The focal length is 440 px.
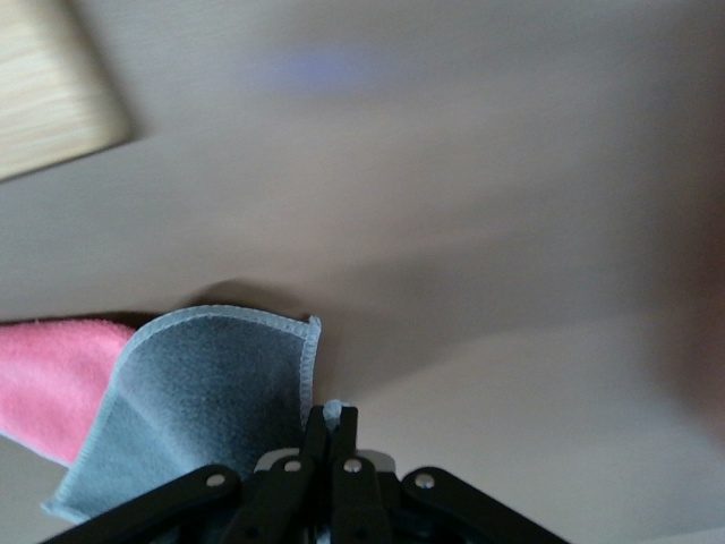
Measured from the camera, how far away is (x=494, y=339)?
210mm

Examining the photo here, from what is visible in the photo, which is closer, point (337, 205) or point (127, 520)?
point (127, 520)

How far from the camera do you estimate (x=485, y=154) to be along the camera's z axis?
16.6 centimetres

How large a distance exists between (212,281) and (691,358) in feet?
0.783

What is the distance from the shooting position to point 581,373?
0.224 metres

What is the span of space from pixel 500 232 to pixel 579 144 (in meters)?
0.044

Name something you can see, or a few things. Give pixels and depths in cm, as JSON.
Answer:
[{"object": "cloth", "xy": [194, 408], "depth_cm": 16.0}]

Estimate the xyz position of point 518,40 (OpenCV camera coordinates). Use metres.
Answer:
(0.052, -0.079, 0.147)

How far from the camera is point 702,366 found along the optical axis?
8.87 inches

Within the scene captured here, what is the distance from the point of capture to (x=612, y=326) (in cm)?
20.9

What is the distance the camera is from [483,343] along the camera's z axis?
0.692 ft

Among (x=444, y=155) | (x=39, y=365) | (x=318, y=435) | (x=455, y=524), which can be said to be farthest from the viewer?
(x=39, y=365)

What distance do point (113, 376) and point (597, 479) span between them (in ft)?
0.905

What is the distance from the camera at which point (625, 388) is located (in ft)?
0.755

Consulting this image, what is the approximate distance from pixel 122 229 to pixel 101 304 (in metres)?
0.040

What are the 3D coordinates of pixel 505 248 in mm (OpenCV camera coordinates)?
(60, -11, 186)

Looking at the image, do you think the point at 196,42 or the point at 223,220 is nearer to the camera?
the point at 196,42

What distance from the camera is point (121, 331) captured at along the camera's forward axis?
189 mm
